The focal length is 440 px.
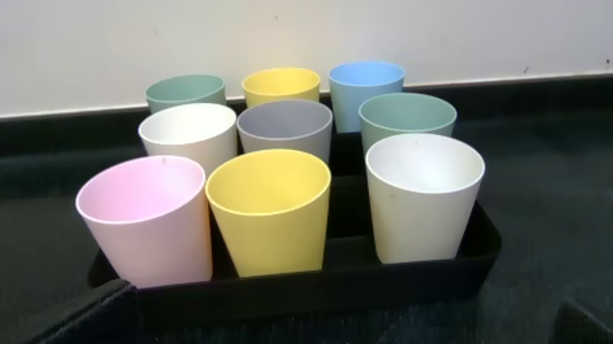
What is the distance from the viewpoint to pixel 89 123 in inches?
18.79

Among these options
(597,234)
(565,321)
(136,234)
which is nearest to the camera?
(565,321)

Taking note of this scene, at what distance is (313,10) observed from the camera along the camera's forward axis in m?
0.439

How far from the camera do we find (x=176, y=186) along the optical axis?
29.0 centimetres

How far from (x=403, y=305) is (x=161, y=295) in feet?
0.497

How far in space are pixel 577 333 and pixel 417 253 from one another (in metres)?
0.191

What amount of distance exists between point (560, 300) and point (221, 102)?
0.307 metres

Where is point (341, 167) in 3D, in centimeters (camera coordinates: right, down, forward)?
(3.3, -0.4, 40.1)

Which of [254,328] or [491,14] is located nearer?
[254,328]

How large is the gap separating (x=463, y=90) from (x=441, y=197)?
11.24 inches

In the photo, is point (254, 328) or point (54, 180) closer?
point (254, 328)

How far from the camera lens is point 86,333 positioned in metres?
0.088

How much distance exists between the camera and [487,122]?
505 millimetres

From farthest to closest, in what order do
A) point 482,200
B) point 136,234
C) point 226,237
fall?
point 482,200 > point 226,237 > point 136,234

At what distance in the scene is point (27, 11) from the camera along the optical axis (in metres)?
0.427

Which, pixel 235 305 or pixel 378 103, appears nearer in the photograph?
pixel 235 305

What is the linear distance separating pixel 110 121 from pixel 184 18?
0.140m

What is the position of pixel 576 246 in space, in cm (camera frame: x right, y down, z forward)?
(20.5, 5.7, 31.9)

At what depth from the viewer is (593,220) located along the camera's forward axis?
34.4 centimetres

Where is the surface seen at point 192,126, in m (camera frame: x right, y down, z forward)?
(-0.093, -0.037, 0.362)

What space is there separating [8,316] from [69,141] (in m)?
0.238

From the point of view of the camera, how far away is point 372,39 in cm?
45.9

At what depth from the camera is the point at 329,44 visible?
45.7cm
